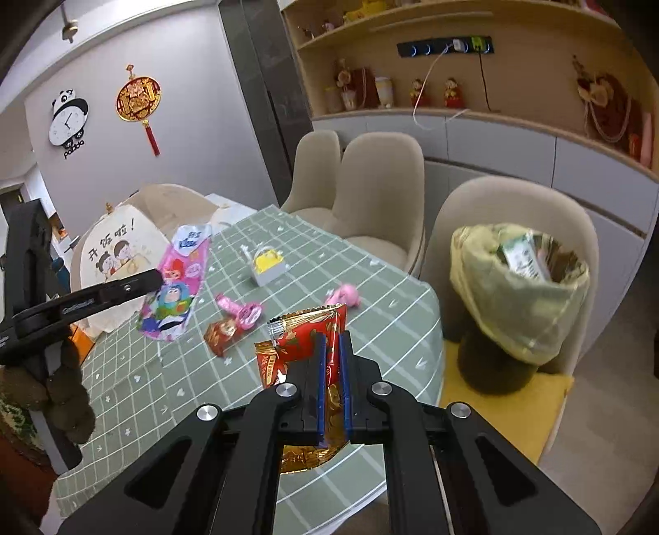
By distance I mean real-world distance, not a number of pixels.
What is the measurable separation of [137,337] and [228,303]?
0.870ft

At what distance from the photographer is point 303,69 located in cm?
107.0

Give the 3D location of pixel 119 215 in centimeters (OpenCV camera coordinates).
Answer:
(-60.3, -17.4, 52.8)

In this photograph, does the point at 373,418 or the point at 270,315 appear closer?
the point at 373,418

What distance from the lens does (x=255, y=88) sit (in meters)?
1.463

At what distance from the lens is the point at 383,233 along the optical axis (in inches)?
42.84

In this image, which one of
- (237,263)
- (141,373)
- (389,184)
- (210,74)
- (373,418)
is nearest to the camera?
(373,418)

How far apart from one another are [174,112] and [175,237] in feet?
6.570

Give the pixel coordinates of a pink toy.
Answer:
(344,296)

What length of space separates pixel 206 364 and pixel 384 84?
1402 mm

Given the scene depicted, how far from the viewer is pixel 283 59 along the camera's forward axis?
110.1 centimetres

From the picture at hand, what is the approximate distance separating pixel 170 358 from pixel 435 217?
42.92 inches

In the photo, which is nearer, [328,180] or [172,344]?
[172,344]

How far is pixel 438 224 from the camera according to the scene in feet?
1.545

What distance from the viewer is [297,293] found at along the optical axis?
0.437 m

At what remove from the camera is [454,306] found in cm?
49.0

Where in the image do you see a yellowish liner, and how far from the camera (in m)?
(523, 296), 0.258 m

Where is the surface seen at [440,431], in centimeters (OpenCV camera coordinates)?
(3.3, 4.6, 6.0)

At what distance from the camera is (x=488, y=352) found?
1.329ft
